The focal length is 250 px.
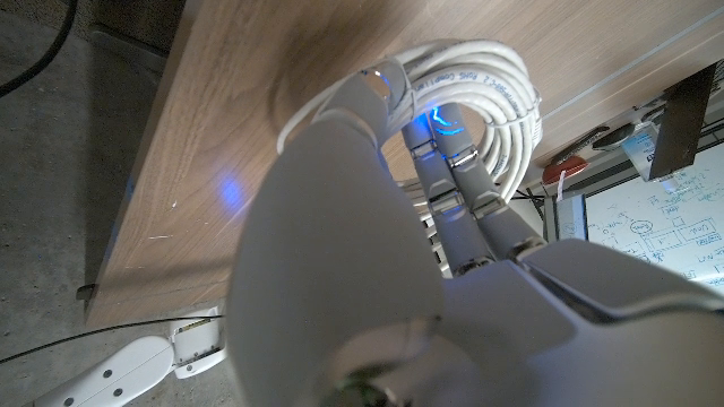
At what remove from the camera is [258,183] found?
28.9 centimetres

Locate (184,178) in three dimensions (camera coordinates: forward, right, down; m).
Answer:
(0.236, -0.168, -0.033)

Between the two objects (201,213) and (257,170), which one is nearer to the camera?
(257,170)

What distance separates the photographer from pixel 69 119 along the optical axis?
72.2 cm

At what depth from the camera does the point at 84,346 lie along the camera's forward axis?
1.940ft

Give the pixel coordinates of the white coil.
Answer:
(475, 95)

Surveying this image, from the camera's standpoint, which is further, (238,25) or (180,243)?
(180,243)

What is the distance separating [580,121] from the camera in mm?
503

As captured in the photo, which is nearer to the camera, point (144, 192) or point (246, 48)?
point (246, 48)

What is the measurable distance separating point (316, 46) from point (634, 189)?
223.5 centimetres

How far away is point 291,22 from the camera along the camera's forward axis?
0.480 ft

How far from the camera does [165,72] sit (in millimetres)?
167

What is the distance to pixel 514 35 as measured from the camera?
0.722 ft

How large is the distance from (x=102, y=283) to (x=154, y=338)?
13.7cm

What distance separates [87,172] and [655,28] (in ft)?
3.914

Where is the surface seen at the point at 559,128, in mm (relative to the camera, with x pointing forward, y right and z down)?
(492, 385, -158)

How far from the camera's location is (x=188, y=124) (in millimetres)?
185

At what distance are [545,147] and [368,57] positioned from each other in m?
0.576
